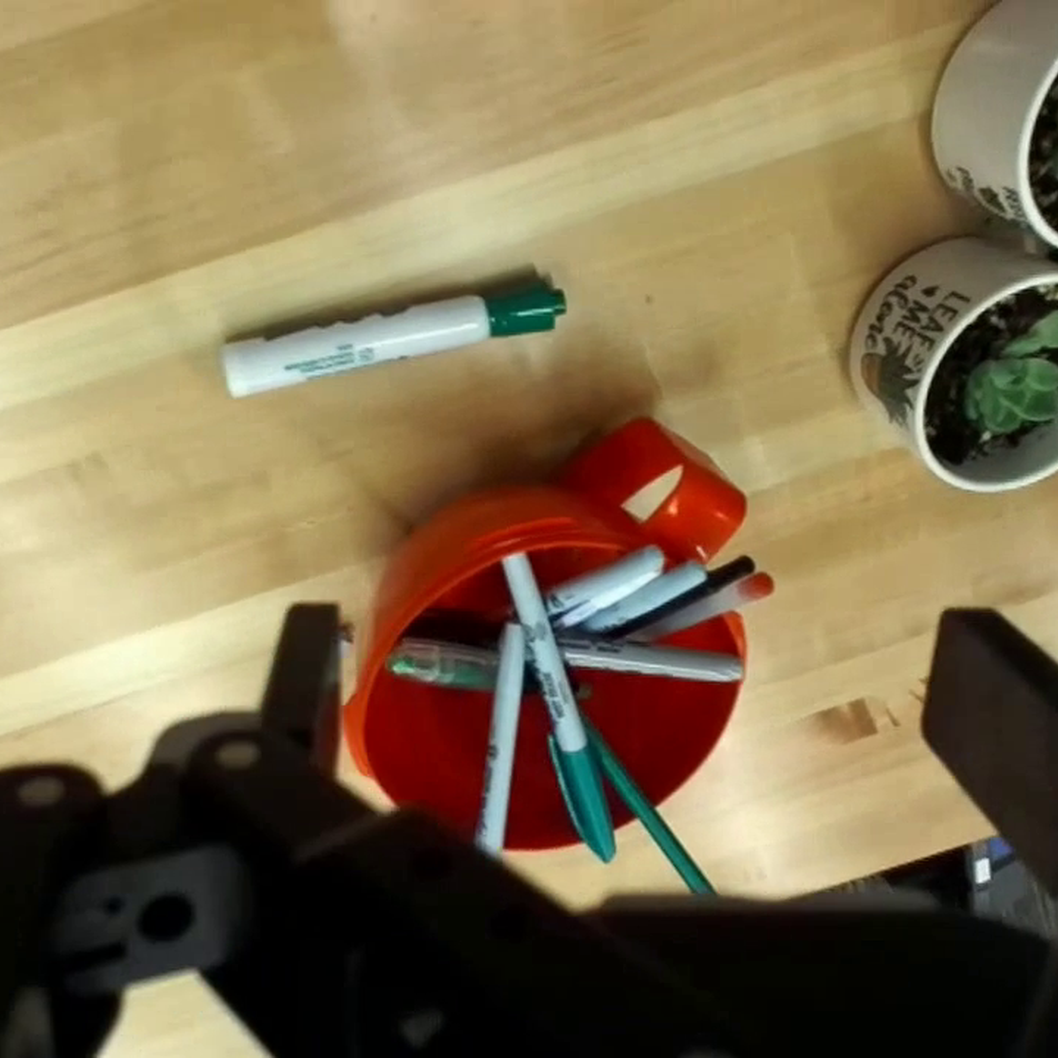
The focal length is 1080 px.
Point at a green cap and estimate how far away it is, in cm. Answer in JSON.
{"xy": [523, 312], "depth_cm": 36.6}
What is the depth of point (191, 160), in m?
0.34
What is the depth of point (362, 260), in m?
0.37
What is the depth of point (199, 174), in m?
0.35
